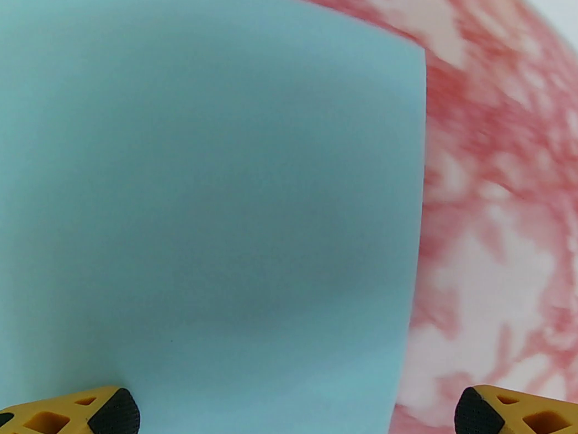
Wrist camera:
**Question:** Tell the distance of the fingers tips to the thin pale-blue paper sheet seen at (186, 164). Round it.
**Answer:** 7 cm

